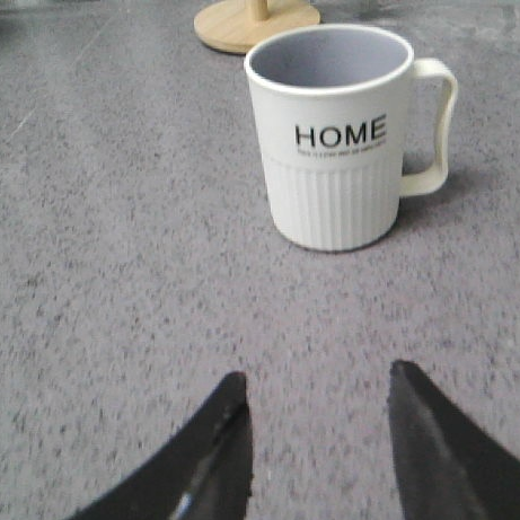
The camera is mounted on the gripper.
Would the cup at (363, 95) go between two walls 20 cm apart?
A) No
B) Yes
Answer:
B)
